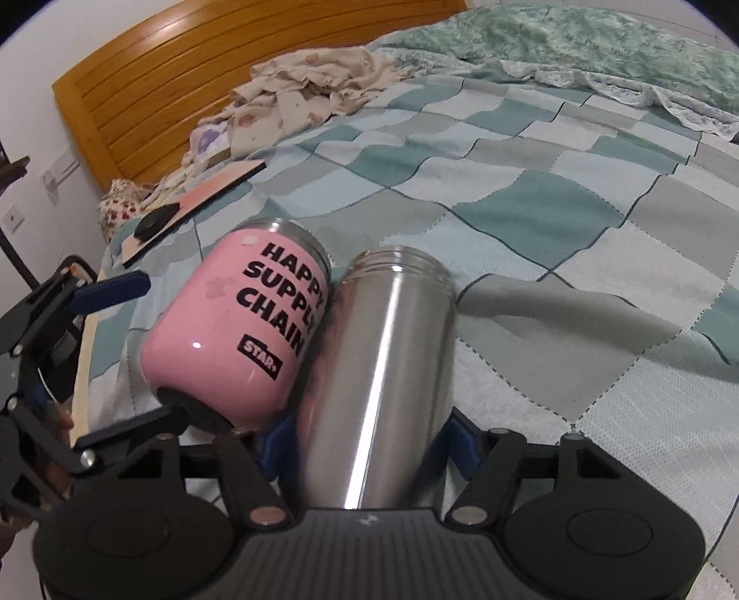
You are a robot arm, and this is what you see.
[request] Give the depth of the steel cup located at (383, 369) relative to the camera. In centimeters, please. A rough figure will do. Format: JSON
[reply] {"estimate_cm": 11}
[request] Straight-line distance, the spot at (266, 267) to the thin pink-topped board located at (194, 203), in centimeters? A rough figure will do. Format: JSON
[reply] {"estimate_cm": 45}
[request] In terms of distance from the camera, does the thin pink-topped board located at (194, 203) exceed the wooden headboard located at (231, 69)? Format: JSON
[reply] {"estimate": false}
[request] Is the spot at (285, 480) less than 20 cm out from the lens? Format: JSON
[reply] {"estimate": true}
